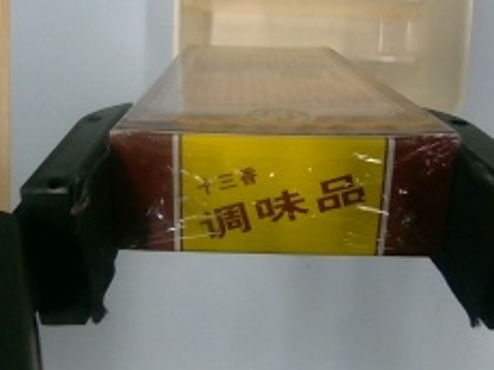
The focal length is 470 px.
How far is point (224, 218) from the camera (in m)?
0.082
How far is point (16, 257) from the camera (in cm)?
6.3
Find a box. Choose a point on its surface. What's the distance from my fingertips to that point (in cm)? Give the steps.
Where the fingertips would meet: pixel (259, 145), depth: about 11.2 cm
Box: pixel (282, 158), depth: about 7.8 cm
Forward = object depth - fingertip depth = 7.8 - 11.2 = -3.4 cm
Right of the fingertips: about 0.1 cm
Down from the fingertips: about 0.0 cm
Total distance = sqrt(forward^2 + right^2 + down^2) = sqrt((-3.4)^2 + 0.1^2 + 0.0^2) = 3.4 cm
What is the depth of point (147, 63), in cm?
31.5
